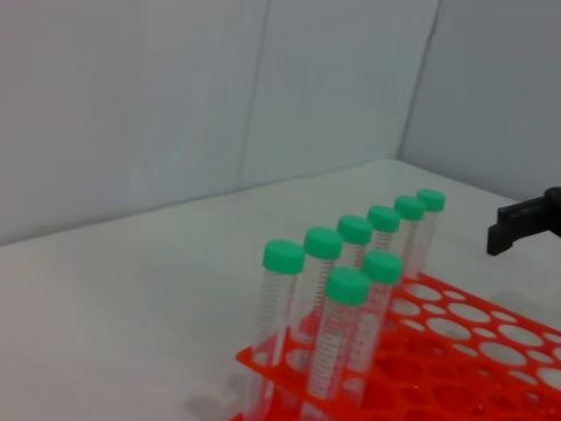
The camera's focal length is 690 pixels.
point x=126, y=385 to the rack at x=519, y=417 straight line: 0.224 m.
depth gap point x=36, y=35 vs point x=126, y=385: 0.104 m.
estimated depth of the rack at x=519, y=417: 0.360 m.
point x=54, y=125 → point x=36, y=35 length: 0.073 m.
